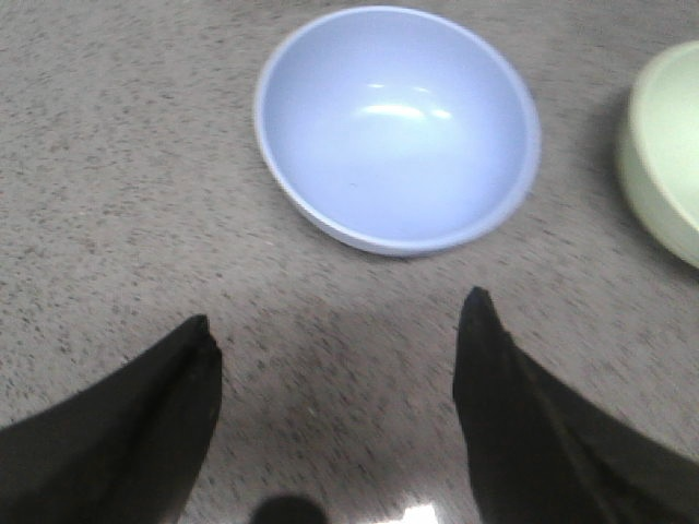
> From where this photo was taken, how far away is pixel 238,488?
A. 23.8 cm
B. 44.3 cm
A
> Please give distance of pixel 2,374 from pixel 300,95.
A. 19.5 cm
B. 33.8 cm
A
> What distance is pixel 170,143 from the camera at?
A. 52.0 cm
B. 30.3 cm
B
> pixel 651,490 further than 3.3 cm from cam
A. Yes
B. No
A
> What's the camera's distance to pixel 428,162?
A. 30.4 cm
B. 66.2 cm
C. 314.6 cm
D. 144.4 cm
A
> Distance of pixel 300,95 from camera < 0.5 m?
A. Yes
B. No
A
